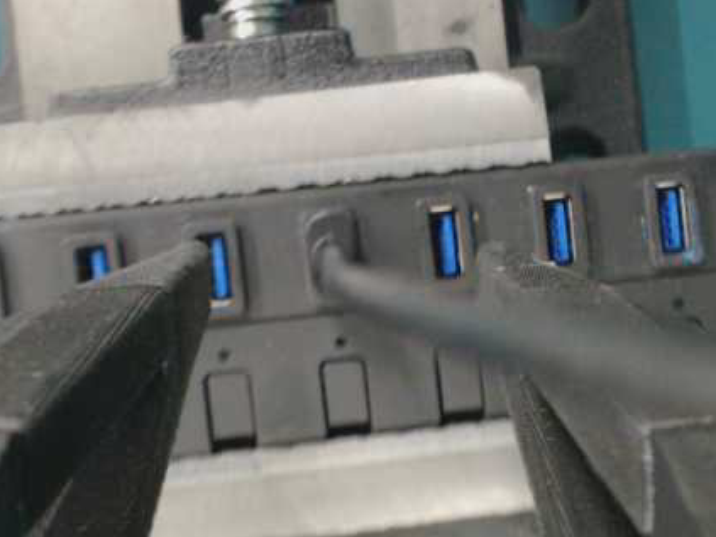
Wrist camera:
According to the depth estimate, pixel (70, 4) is 219 mm from the camera.
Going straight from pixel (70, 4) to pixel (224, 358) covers 80 mm.
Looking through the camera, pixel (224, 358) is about 197 mm away.
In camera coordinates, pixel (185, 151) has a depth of 197 mm.
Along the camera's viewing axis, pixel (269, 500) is 199 mm out.
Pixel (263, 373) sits 197 mm from the camera.
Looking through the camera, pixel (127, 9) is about 219 mm away.
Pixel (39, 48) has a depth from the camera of 219 mm.
